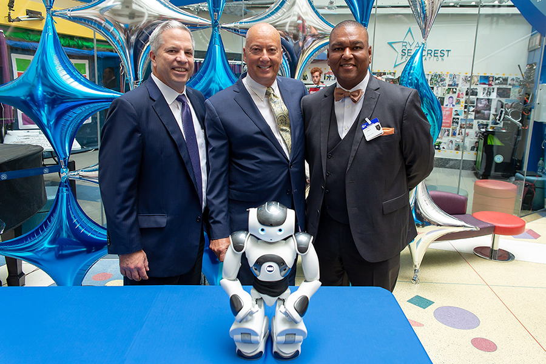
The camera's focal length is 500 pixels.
Distance from camera to the white dress shirt near [196, 127]: does it exceed 4 metres?
[A] No [B] Yes
A
How distant is the man in gray suit near [361, 166] from the dark trousers near [349, 259]?
[A] 0.40 metres [B] 0.26 metres
A
Range to the man in gray suit near [361, 166]?
[A] 3.64 metres [B] 6.76 metres [C] 1.96 metres [D] 1.06 metres
C
Distance of the man in navy suit near [157, 168] relative to the bald man near [254, 143]?
[A] 0.39 metres [B] 0.96 metres [C] 0.61 metres
A
